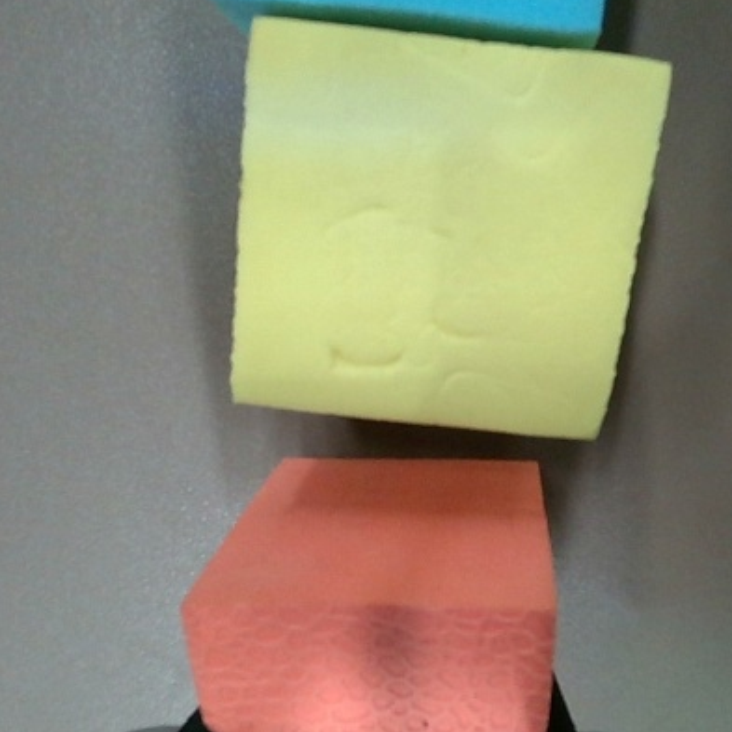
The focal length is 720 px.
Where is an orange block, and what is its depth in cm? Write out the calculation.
Location: (371, 611)
Edge pixels: (194, 670), (550, 670)
Apparent span = 550 - 194 = 356 px
Physical span ≈ 5.7 cm
Depth = focal length × physical span / apparent span = 720 × 5.7 / 356 = 11.5 cm
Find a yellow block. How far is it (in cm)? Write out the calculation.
Location: (446, 190)
Edge pixels: (240, 209), (636, 251)
Apparent span = √((636 - 240)² + (251 - 209)²) = 398 px
Physical span ≈ 6.1 cm
Depth = focal length × physical span / apparent span = 720 × 6.1 / 398 = 11.0 cm
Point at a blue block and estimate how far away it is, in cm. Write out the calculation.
Location: (541, 15)
Edge pixels: (231, 17), (600, 17)
Apparent span = 600 - 231 = 369 px
Physical span ≈ 5.7 cm
Depth = focal length × physical span / apparent span = 720 × 5.7 / 369 = 11.1 cm
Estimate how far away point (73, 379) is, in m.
0.172
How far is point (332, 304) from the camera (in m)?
0.114
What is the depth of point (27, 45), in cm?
15.3
